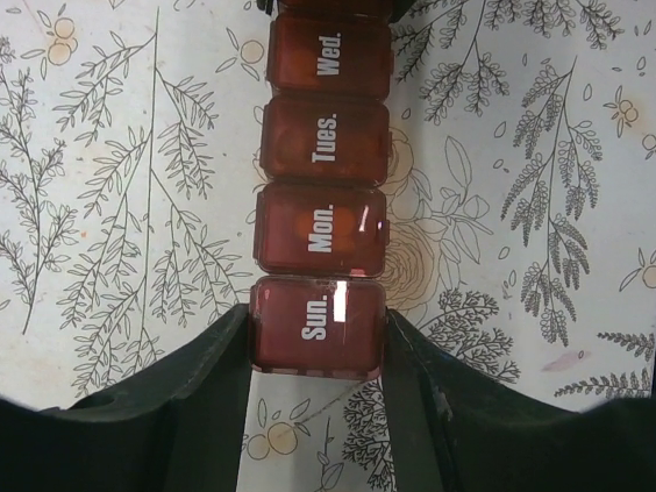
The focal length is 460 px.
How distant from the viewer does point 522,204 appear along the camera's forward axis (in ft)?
0.58

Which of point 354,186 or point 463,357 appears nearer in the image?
point 354,186

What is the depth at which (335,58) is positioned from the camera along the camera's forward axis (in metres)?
0.15

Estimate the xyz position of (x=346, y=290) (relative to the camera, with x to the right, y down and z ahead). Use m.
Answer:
(0.005, 0.013, 0.134)

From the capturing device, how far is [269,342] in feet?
0.43

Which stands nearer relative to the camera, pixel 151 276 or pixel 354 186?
pixel 354 186

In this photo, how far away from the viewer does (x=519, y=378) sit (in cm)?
17.4

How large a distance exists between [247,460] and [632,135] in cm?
19.5

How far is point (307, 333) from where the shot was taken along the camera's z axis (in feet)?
0.43

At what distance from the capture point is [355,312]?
0.13 metres

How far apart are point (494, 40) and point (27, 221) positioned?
0.20 meters

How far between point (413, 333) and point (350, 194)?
48 mm

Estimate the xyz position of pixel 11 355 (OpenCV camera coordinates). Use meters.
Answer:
(-0.125, 0.043, 0.175)

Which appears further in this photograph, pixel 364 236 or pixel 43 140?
pixel 43 140

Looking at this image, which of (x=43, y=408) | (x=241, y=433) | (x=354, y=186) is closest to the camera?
(x=241, y=433)

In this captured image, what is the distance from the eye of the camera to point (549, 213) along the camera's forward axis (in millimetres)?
177

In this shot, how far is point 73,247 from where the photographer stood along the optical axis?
0.18 metres

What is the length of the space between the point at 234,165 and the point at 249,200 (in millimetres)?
15

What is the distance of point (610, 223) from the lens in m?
0.18

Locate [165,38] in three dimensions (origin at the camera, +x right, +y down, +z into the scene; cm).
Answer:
(-6.4, -8.1, 18.0)

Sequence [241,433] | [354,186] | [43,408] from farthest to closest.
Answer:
[43,408]
[354,186]
[241,433]

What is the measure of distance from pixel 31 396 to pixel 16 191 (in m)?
0.08
